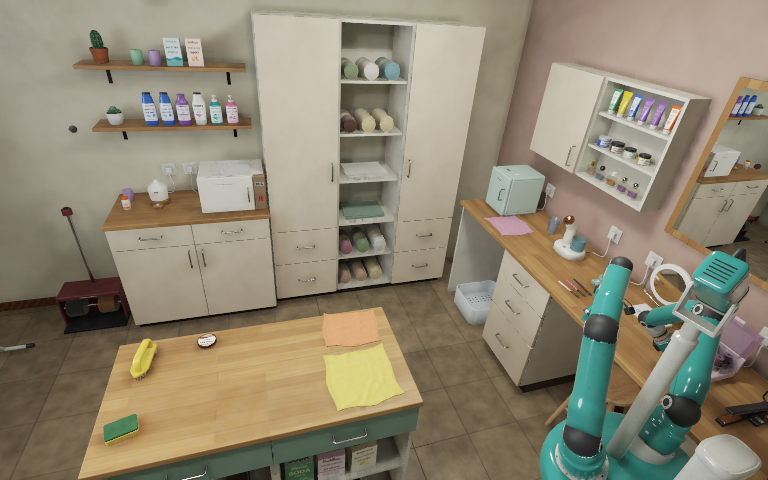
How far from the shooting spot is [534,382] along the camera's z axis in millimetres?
2614

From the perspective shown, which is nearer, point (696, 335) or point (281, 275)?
point (696, 335)

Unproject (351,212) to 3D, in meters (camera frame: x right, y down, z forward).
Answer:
(-0.246, -0.208, 3.093)

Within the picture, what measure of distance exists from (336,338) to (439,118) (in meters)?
1.683

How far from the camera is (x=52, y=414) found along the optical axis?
7.528 feet

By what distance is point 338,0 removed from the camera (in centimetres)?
254.4

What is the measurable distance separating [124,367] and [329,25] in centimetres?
194.0

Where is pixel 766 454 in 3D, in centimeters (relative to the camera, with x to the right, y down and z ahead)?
(134.6, 75.5, 143.9)

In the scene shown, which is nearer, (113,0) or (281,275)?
(113,0)

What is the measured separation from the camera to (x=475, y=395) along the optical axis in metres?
2.601

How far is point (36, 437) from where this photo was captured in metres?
2.178

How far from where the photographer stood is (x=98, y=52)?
2218 mm

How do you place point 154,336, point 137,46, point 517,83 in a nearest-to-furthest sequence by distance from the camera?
point 137,46 < point 154,336 < point 517,83

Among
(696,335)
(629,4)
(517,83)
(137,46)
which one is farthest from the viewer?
(517,83)

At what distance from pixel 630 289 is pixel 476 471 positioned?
1287mm

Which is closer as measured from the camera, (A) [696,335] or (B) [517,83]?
(A) [696,335]

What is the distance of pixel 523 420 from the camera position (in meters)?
2.471

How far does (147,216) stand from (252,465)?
1751 mm

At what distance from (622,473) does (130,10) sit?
123.10 inches

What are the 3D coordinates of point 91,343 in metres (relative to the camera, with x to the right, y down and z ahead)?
(-1.963, 0.695, 2.743)

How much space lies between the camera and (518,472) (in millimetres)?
2197

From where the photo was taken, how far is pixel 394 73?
256.2 cm

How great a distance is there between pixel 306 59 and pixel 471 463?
2.419 metres
